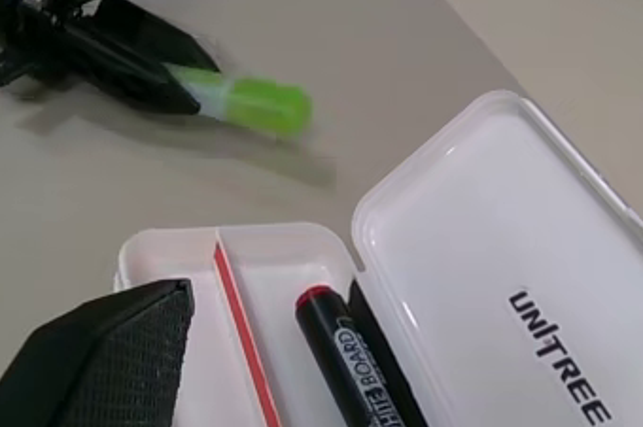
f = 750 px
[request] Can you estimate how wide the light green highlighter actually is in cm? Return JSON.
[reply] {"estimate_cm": 2.2}
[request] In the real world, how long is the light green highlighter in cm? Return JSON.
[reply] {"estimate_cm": 6.1}
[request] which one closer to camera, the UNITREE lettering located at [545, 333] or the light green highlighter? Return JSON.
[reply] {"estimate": "UNITREE lettering"}
